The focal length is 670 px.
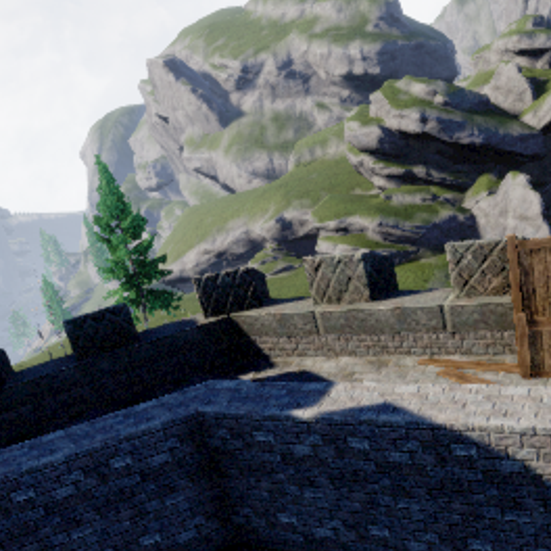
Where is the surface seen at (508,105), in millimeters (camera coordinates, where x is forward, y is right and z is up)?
(67984, 23303, 16655)

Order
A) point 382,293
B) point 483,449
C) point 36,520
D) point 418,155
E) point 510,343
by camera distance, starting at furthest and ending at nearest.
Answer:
point 418,155, point 382,293, point 510,343, point 36,520, point 483,449

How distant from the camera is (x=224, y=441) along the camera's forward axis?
10.4 meters

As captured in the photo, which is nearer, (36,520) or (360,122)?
(36,520)

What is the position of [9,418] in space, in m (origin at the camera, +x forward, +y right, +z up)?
(13.85, -5.54, -3.03)

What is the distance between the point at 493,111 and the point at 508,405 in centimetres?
6307

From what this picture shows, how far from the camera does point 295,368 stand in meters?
13.7

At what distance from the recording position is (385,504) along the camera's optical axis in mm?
9203

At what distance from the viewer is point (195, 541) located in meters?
10.9

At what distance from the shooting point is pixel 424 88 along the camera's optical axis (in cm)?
6512

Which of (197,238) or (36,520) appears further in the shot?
(197,238)

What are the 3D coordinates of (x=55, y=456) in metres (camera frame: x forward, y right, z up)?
(10.05, -3.35, -2.79)

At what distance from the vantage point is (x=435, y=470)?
8.59 metres

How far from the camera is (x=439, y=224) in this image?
62.9 meters

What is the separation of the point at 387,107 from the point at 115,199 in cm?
3119

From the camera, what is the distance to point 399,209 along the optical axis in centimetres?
6385

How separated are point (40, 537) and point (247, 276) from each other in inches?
263

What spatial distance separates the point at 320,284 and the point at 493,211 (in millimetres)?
51727

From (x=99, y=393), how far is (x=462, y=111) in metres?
57.3

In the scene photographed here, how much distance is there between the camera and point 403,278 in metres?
59.3

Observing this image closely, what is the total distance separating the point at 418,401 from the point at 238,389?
3.15 metres

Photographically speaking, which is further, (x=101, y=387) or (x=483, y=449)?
(x=101, y=387)

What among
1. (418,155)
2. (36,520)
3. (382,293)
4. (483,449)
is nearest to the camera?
(483,449)
